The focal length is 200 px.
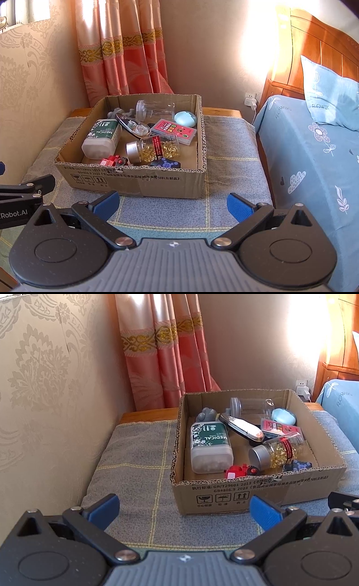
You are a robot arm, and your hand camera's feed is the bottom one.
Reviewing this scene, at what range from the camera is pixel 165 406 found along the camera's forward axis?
0.632 m

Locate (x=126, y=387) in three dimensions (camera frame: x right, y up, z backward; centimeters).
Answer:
(-16.4, 16.1, -59.7)

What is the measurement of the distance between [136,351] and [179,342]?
0.227m

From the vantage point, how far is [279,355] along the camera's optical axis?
3.295 ft

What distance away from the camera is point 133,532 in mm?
274

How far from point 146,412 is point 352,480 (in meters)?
0.508

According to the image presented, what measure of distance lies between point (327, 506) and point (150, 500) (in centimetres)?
29.1

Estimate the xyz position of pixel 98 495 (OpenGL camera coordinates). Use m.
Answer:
(-0.142, -0.095, -0.323)

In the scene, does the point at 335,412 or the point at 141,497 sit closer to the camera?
the point at 141,497

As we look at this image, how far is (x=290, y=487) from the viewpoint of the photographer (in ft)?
0.768

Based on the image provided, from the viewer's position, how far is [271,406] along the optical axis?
39.3 centimetres

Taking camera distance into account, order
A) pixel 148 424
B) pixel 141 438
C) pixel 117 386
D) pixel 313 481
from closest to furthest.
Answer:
pixel 313 481 < pixel 141 438 < pixel 148 424 < pixel 117 386

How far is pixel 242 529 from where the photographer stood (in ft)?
0.833

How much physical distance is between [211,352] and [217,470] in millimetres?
896

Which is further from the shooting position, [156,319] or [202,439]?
[156,319]

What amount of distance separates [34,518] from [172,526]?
0.750ft

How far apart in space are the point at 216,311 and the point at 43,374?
0.940 meters

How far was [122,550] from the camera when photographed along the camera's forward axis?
0.062 meters

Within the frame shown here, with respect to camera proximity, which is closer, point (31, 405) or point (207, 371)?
point (31, 405)

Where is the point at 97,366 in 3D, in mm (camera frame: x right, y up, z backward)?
(-193, 176, -430)

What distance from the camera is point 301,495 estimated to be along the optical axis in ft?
0.808

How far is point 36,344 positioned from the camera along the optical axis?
228 millimetres

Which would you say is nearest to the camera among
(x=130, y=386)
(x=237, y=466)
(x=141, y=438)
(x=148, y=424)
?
(x=237, y=466)
